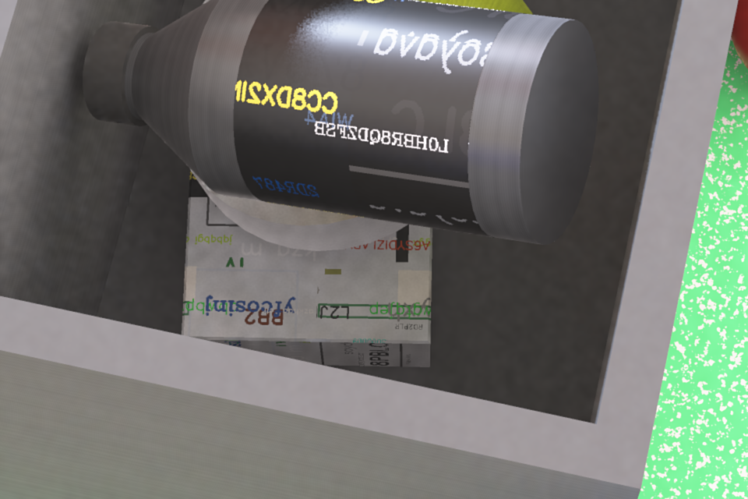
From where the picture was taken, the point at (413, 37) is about 70.1 cm away.
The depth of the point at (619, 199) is 88.7 cm.
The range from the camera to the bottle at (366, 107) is 69.8 cm.
